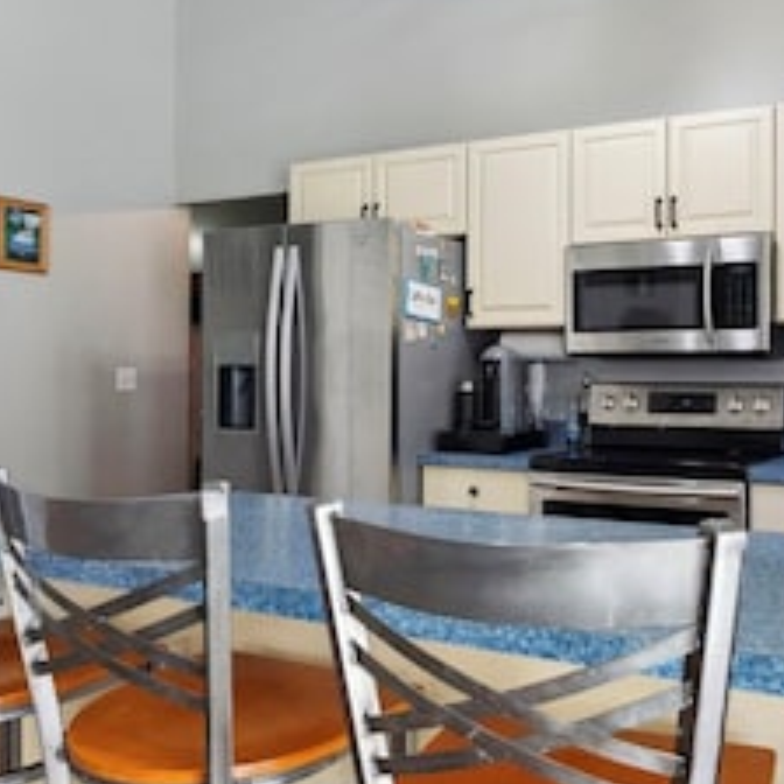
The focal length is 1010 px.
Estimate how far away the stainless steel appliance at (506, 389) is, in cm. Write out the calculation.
Opposite edges: (501, 342), (506, 437)
True size: about 40.5 cm
Apparent size = sqrt((506 - 501)^2 + (437 - 342)^2) = 95 px
Depth = focal length * true size / apparent size = 1010 * 40.5 / 95 = 430.6 cm
